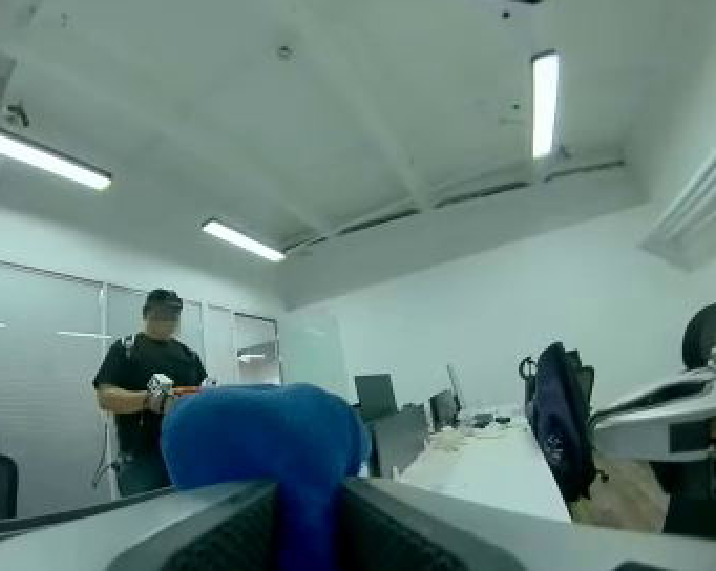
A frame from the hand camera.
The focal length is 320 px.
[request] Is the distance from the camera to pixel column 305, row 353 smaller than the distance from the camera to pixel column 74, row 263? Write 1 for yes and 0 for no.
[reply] 0
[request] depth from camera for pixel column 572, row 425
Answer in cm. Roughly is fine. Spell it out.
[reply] one hundred eight centimetres
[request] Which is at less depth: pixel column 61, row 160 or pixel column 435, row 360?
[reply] pixel column 61, row 160
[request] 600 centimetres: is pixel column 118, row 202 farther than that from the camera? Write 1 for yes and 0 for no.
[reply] 0
